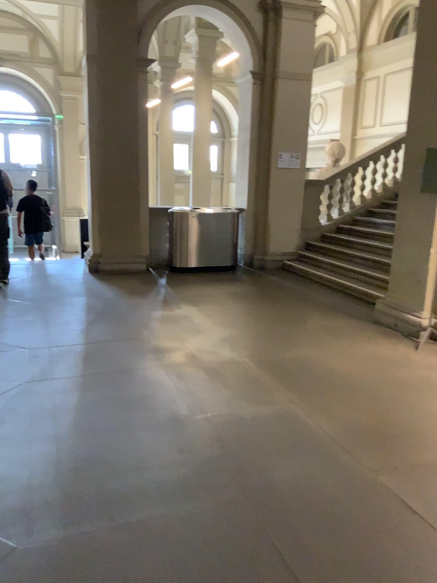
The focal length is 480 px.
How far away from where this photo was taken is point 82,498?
2.28m

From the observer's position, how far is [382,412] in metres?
3.24

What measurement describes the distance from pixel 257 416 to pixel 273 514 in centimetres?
93

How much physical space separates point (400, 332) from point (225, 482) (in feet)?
10.1

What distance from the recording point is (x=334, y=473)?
8.32 ft

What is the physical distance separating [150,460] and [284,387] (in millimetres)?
1308

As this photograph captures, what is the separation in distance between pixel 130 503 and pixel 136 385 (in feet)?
4.36

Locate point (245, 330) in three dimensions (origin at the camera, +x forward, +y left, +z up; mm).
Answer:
(4859, -284, -454)

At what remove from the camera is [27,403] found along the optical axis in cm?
319

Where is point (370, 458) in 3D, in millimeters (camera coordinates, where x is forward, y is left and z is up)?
(2693, -855, -962)

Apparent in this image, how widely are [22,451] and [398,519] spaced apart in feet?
6.41

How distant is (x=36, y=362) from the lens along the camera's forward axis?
389 centimetres

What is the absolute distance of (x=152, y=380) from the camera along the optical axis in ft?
11.9

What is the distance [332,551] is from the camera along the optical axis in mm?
2006

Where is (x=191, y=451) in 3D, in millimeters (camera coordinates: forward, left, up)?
(2707, 148, -929)

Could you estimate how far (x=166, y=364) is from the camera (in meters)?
3.95

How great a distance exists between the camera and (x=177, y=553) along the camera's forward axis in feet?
6.44
